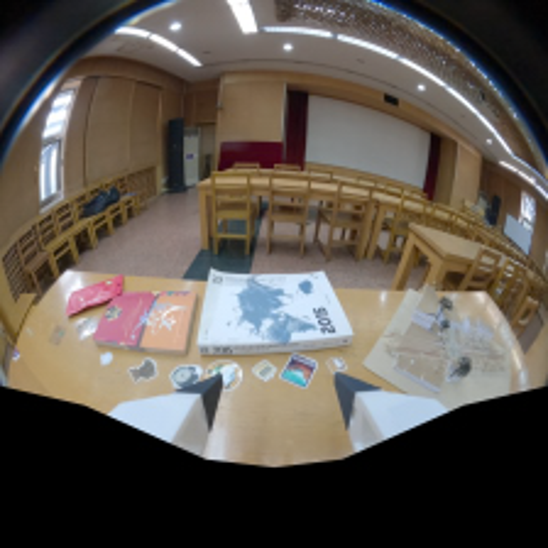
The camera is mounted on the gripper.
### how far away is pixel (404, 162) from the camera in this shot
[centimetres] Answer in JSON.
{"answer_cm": 532.9}

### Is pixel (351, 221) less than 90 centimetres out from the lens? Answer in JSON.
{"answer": false}

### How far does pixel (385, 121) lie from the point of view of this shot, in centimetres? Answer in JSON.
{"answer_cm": 460.0}

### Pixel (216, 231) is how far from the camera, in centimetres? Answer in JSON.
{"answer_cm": 202.9}

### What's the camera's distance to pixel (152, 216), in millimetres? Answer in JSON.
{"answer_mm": 3314}

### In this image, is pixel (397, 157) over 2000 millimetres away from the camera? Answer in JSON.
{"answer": true}

